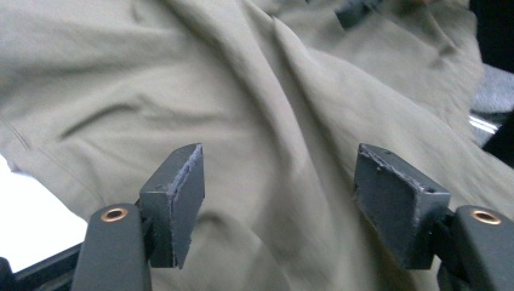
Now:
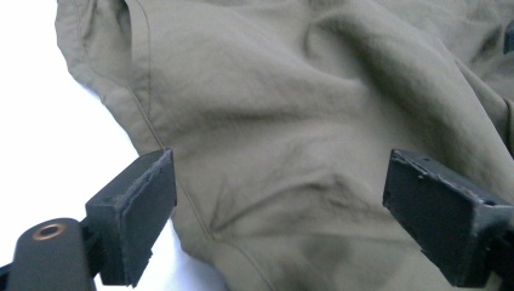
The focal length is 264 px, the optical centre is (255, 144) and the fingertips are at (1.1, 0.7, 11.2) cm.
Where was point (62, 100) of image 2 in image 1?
out of view
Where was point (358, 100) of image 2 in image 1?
[174, 42]
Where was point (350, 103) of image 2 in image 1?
[168, 46]
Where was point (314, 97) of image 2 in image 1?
[129, 46]
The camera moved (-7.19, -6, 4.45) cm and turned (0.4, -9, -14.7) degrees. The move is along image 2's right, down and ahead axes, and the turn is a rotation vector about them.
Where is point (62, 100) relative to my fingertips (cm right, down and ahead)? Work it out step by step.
Same point in image 1: out of view, so can't triangulate
Depth by eye ~ 16.0 cm
Right of the camera ~ -11.9 cm
Down from the camera ~ -2.8 cm
Offset = (right, down, depth) - fingertips = (-11.9, -2.8, 16.0) - (1.1, 0.7, 11.2) = (-13.0, -3.5, 4.8) cm
Between the fingers? no
